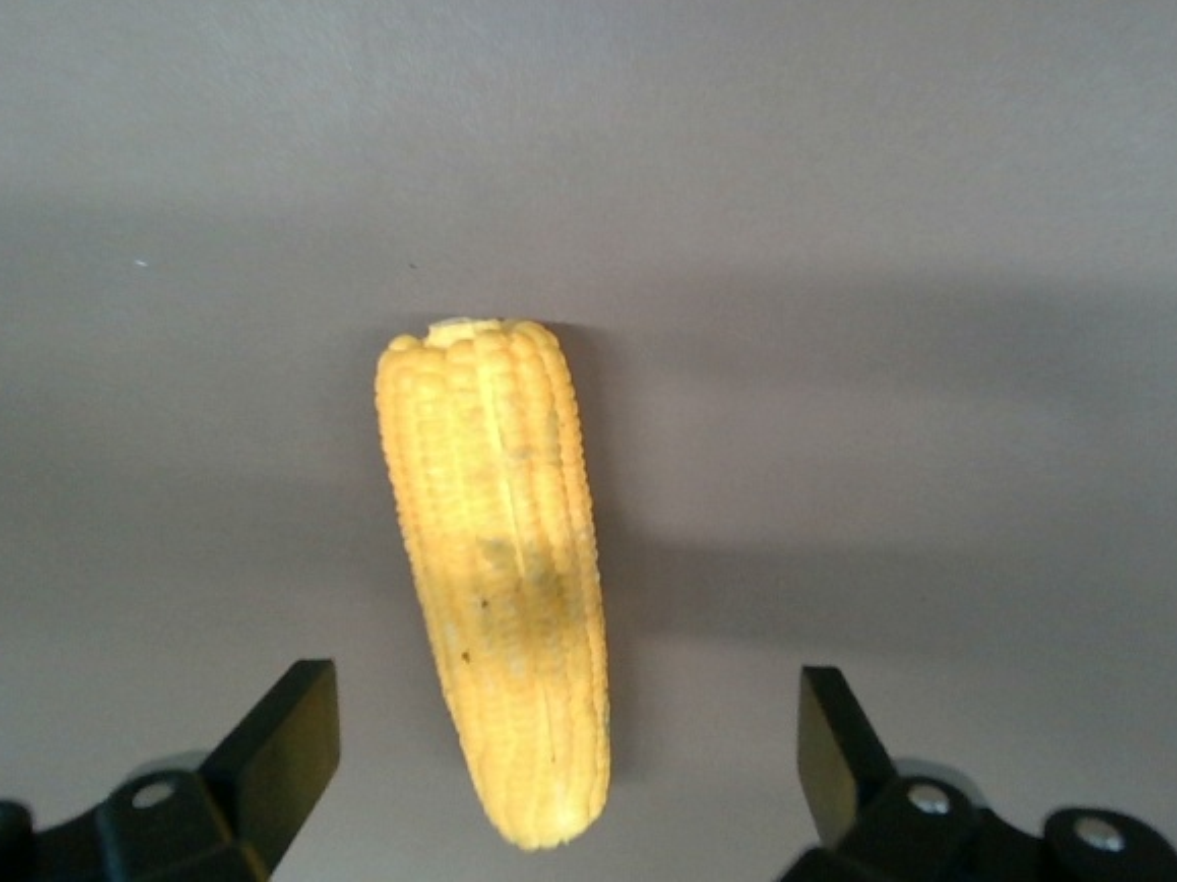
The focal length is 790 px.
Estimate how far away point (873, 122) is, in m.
0.205
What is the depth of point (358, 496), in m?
0.244
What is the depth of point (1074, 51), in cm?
19.7
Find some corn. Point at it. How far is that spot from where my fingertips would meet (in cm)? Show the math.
Where the fingertips would meet: at (575, 683), depth ≈ 16.4 cm
Corn: at (480, 423), depth ≈ 18.7 cm
Forward = object depth − fingertip depth = 18.7 − 16.4 = 2.3 cm
Right of the fingertips ≈ -2.4 cm
Down from the fingertips ≈ -5.3 cm
Straight-line distance = √(forward² + right² + down²) = √(2.3² + (-2.4)² + (-5.3)²) = 6.3 cm
